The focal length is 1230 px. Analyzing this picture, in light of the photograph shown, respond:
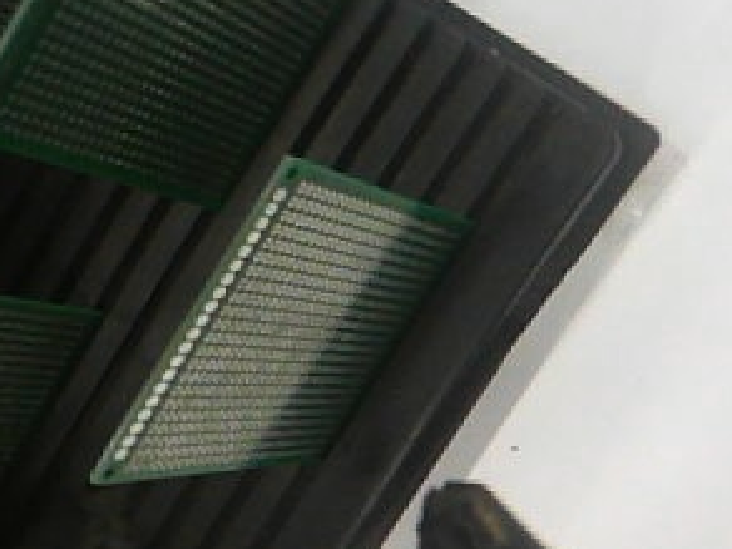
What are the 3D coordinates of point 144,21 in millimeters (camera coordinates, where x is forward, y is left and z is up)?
(212, 39, 44)

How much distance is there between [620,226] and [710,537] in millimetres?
71

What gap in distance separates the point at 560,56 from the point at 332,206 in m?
0.102

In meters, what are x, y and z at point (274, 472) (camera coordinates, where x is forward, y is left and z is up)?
(0.260, 0.019, -0.042)

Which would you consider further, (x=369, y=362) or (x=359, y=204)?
(x=369, y=362)

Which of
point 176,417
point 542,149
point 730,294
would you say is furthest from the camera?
point 730,294

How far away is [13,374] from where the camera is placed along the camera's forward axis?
25.3 centimetres

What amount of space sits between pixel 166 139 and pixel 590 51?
10.3 centimetres

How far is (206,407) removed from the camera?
0.678 feet

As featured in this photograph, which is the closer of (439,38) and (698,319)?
(439,38)

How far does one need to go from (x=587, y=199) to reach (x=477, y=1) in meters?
0.060

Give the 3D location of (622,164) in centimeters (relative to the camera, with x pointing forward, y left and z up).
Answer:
(27.7, -5.6, 2.4)

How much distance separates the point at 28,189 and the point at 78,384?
1.75 inches

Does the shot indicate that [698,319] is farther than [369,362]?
Yes

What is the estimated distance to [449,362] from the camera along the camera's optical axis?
253 millimetres

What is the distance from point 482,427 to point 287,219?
0.108m

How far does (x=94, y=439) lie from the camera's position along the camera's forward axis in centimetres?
26.7

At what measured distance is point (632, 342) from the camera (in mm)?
279

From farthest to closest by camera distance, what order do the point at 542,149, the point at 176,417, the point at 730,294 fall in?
the point at 730,294, the point at 542,149, the point at 176,417

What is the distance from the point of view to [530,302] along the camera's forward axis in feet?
0.874

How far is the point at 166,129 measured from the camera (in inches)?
9.18

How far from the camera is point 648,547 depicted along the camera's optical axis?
0.912 ft

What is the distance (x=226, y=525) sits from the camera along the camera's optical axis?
10.34 inches
